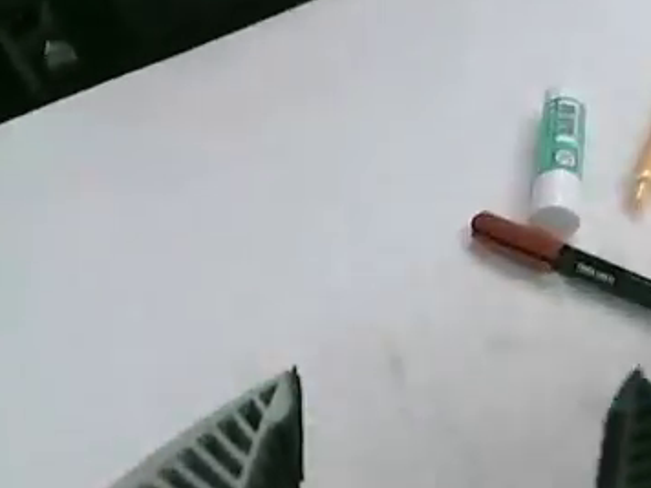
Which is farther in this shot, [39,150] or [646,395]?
[39,150]

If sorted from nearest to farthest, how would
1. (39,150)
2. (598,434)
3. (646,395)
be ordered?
(646,395)
(598,434)
(39,150)

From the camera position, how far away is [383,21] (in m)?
0.473

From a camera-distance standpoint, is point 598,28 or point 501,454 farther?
point 598,28

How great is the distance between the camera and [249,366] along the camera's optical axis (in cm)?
33.0

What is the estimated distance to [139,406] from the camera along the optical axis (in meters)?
0.330

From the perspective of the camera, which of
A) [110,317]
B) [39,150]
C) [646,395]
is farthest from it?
[39,150]

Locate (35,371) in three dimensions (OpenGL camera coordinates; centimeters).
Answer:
(-12.3, -5.4, -35.6)

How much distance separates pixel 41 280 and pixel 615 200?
0.263 meters

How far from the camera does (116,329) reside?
0.361 metres

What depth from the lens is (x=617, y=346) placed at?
0.296 meters

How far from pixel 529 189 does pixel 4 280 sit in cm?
24.9

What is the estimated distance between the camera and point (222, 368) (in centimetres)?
33.3

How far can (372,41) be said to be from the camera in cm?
46.3

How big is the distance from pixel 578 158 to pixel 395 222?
0.082 metres

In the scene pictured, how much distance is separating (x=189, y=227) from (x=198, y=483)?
0.974ft

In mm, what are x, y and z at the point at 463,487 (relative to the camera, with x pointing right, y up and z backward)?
(46, -81, -274)

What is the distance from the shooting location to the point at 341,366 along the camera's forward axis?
319mm

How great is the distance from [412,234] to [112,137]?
0.192 m

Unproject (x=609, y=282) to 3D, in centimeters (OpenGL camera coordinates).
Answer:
(10.7, -1.4, -30.8)

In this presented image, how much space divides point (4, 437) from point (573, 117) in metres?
0.273

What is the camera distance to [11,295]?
15.43 inches
